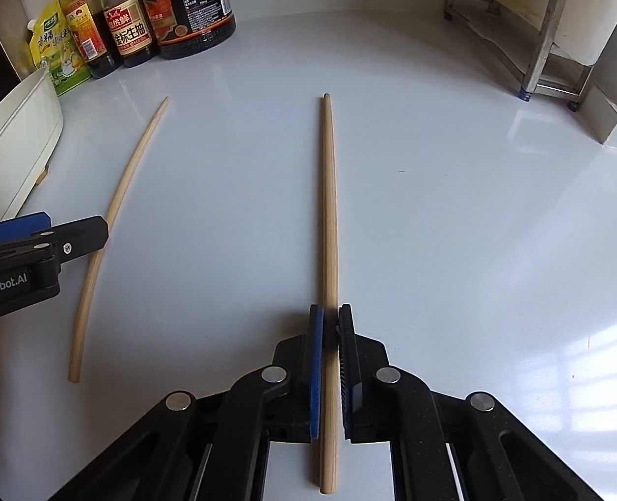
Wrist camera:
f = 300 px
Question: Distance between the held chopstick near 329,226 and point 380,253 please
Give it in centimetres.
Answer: 2.9 centimeters or so.

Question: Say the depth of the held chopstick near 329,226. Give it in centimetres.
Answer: Roughly 15.0 centimeters.

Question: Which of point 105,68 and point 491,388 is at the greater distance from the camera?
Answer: point 105,68

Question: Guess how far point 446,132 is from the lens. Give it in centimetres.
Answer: I'd estimate 17.9 centimeters.

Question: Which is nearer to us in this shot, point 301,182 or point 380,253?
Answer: Point 380,253, I think.

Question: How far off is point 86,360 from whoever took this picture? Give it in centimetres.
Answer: 12.8 centimeters, roughly.

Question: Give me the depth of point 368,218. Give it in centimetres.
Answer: Roughly 15.3 centimeters from the viewpoint.

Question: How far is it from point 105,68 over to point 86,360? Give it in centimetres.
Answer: Close to 40.5 centimeters.

